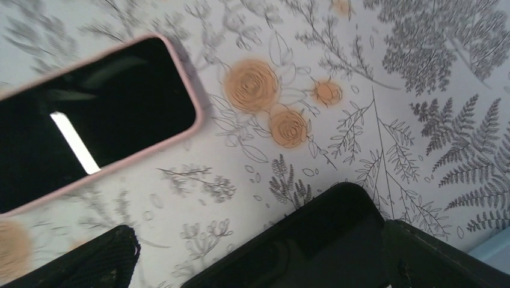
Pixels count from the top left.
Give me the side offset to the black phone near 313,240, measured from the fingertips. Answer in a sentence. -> The left/right gap between the gripper fingers and the black phone near 313,240 measures 3.6 centimetres to the right.
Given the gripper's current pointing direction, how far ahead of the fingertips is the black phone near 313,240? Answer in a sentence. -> In the pointing direction, the distance still to close between the jaws and the black phone near 313,240 is 6.2 centimetres.
